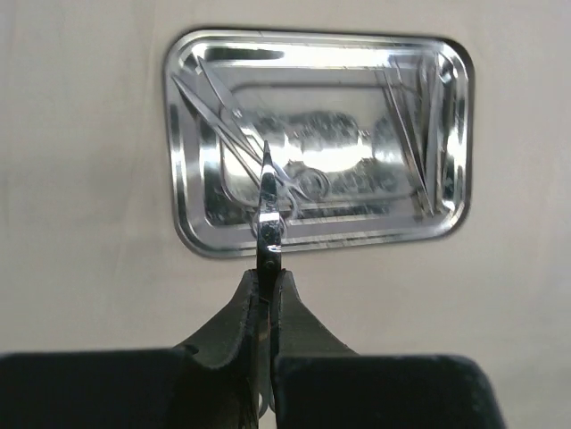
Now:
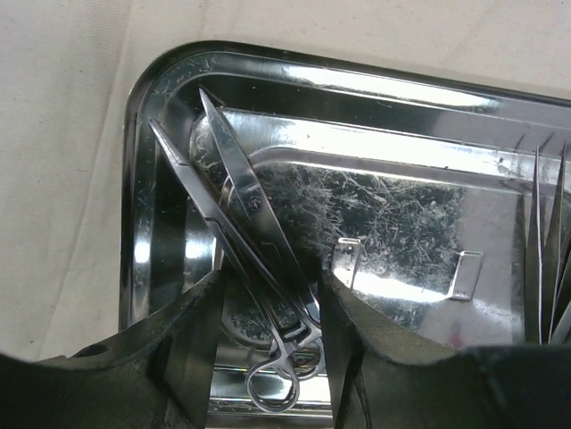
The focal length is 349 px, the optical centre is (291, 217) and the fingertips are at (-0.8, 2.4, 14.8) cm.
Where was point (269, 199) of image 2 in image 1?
[245, 111]
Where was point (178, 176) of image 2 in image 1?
[193, 104]
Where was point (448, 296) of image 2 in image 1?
[360, 159]
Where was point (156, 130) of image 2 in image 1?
[178, 82]
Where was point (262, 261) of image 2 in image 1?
[248, 148]
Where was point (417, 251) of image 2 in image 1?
[335, 132]
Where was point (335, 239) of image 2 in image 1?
[286, 130]
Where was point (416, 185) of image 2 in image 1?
[324, 92]
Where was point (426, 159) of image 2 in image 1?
[326, 77]
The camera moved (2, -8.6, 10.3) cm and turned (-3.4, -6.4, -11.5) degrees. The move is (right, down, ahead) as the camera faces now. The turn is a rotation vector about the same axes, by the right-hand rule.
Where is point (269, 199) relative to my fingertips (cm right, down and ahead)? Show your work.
Same point in image 1: (245, 111)
Lens distortion: small
With the camera's turn undone = (245, 111) rotated by (3.4, 6.4, 11.5) degrees = (308, 85)
Disparity in y = 85 − 199 = -114 px
Pixels from centre = 85 − 217 = -132 px
Depth = (focal length × move down − pixels from centre × move ahead) ÷ disparity = (349 × (-8.6) − (-132) × 10.3) ÷ (-114) = (-3001.4 − (-1359.6)) ÷ (-114) = -1641.8 ÷ (-114) = 14.4 cm
Right of the camera = (x − centre x) × depth ÷ focal length = (269 − 291) × 14.4 ÷ 349 = -0.9 cm
Down from the camera = (y − centre y) × depth ÷ focal length = (199 − 217) × 14.4 ÷ 349 = -0.7 cm
Offset = (right, down, depth) − fingertips = (-0.9, -0.7, 14.4) − (-0.8, 2.4, 14.8) = (-0.1, -3.1, -0.4) cm
Between the fingers? no
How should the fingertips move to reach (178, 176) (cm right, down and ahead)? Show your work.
Same point in image 1: (193, 104)
Lens distortion: small
With the camera's turn undone = (193, 104) rotated by (3.4, 6.4, 11.5) degrees = (258, 70)
Disparity in y = 70 − 176 = -106 px
Pixels from centre = 70 − 217 = -147 px
Depth = (focal length × move down − pixels from centre × move ahead) ÷ disparity = (349 × (-8.6) − (-147) × 10.3) ÷ (-106) = (-3001.4 − (-1514.1)) ÷ (-106) = -1487.3 ÷ (-106) = 14.0 cm
Right of the camera = (x − centre x) × depth ÷ focal length = (178 − 291) × 14.0 ÷ 349 = -4.5 cm
Down from the camera = (y − centre y) × depth ÷ focal length = (176 − 217) × 14.0 ÷ 349 = -1.6 cm
Offset = (right, down, depth) − fingertips = (-4.5, -1.6, 14.0) − (-0.8, 2.4, 14.8) = (-3.7, -4.0, -0.8) cm
Between the fingers? no
